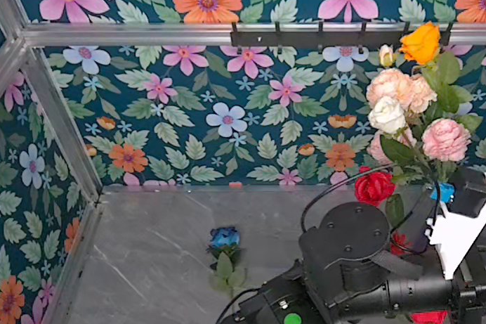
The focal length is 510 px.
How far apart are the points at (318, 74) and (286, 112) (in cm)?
11.5
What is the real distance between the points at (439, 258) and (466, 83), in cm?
69.4
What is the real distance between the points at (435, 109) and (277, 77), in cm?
33.7
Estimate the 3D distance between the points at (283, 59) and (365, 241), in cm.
70.7
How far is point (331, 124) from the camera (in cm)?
112.5
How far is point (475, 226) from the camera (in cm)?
42.1
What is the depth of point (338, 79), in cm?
104.2
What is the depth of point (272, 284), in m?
0.492
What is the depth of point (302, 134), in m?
1.138
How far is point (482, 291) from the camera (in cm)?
42.7
